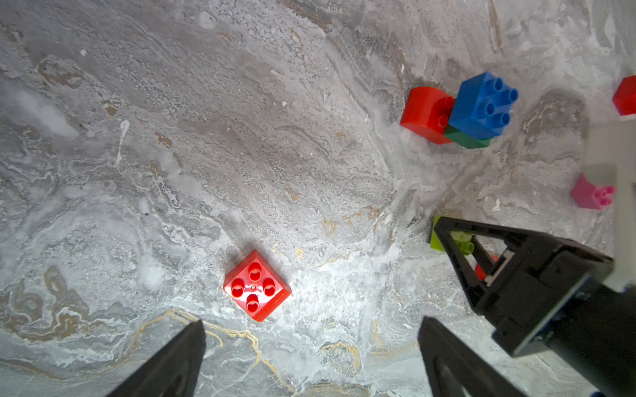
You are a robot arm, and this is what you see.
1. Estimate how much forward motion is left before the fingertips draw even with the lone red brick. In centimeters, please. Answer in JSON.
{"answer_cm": 5.8}
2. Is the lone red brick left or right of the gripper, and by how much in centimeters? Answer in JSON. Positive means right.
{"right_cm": -4.1}
